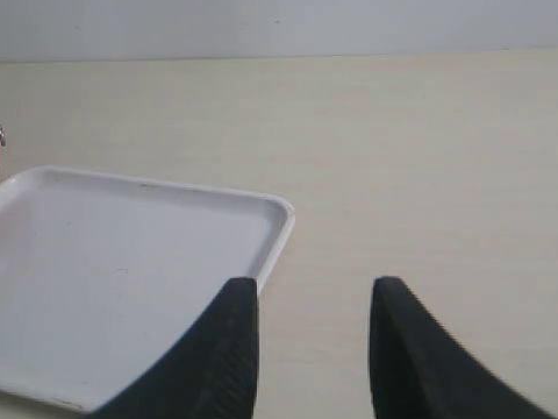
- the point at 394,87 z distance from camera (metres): 0.59
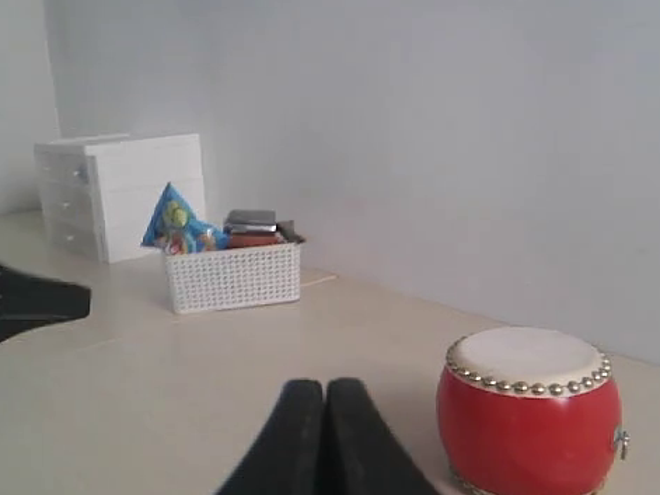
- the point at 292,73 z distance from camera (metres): 1.22
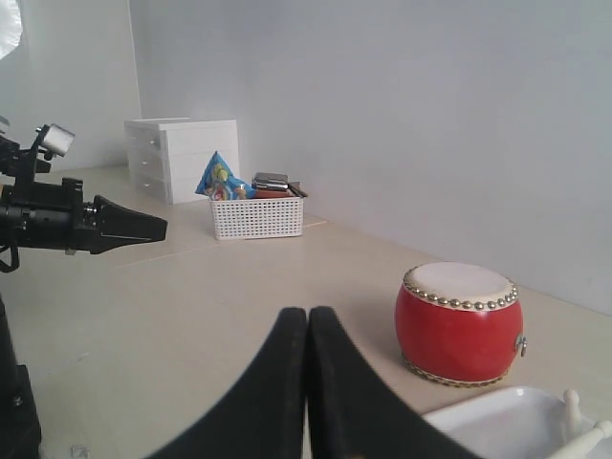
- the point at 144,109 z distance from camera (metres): 2.39
